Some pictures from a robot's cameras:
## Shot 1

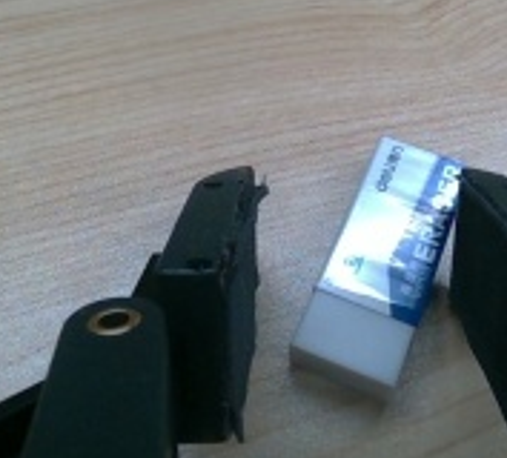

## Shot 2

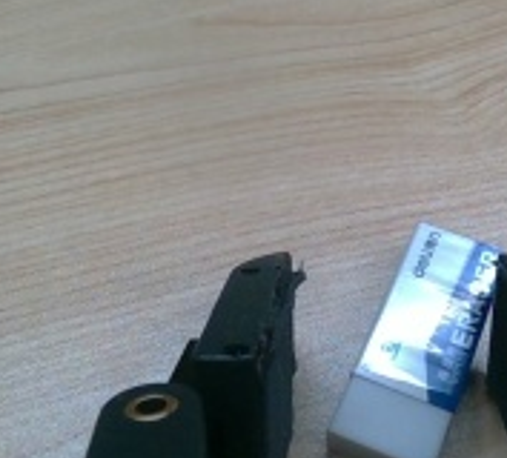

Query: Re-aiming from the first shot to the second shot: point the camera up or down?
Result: Up.
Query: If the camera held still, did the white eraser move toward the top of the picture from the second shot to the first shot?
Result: Yes.
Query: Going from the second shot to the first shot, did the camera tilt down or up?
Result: Down.
